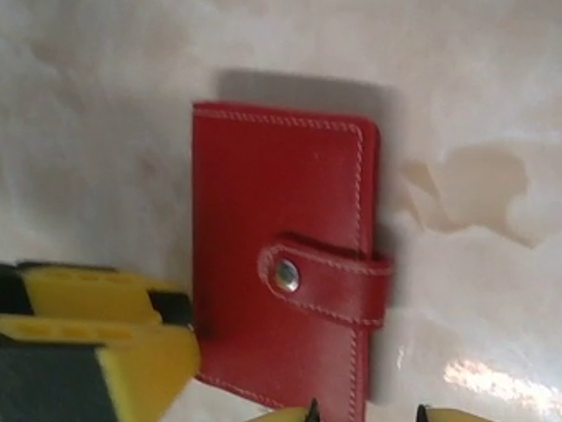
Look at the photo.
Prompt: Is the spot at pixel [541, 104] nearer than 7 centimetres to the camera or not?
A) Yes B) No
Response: B) No

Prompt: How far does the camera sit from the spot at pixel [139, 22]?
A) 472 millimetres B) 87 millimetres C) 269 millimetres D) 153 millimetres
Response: C) 269 millimetres

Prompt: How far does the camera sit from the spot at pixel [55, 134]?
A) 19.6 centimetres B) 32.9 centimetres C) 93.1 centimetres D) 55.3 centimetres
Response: B) 32.9 centimetres

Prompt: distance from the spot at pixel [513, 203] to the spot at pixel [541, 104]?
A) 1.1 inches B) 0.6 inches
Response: A) 1.1 inches

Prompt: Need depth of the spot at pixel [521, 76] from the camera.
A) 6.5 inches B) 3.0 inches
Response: A) 6.5 inches

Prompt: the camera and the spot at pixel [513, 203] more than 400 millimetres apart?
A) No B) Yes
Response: A) No

